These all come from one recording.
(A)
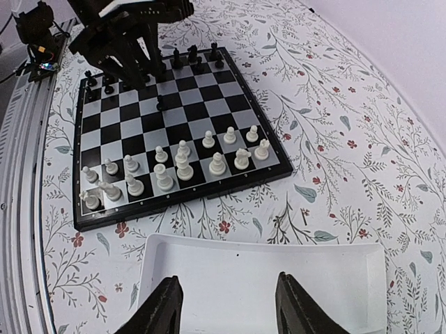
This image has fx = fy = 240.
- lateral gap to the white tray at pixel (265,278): 44 millimeters right
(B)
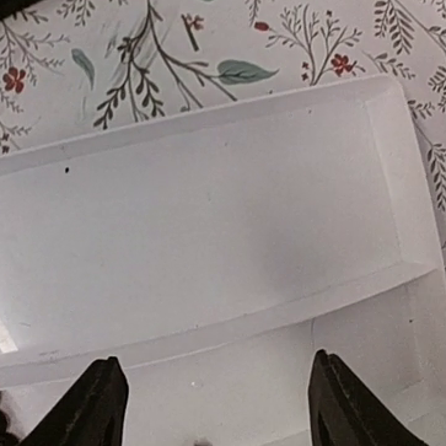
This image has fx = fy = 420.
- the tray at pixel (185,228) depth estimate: 204 millimeters
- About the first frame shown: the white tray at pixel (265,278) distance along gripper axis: 100 millimeters
